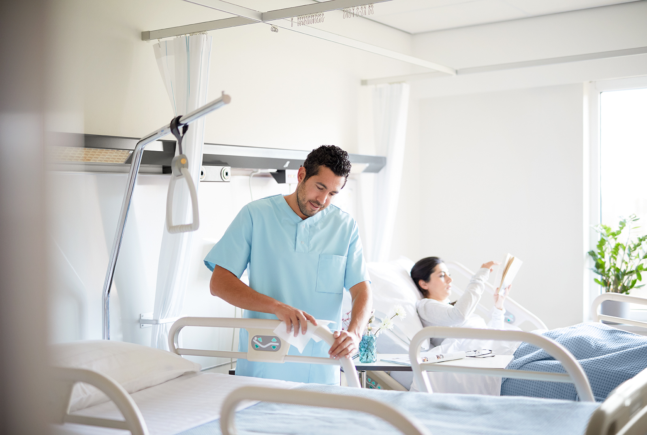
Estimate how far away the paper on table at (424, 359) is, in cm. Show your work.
Endpoints: (381, 361), (465, 354)
Real size ≈ 37.0 cm
Size in the image = √((465 − 381)² + (361 − 354)²) = 84 px
Focal length ≈ 570 px
Distance from the camera = focal length × real size ÷ size in the image = 570 × 37.0 ÷ 84 = 251.1 cm
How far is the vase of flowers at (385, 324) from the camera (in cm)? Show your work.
Endpoints: (398, 305), (360, 362)
Real size ≈ 29.7 cm
Size in the image = √((398 − 360)² + (362 − 305)²) = 69 px
Distance from the camera = focal length × real size ÷ size in the image = 570 × 29.7 ÷ 69 = 245.3 cm
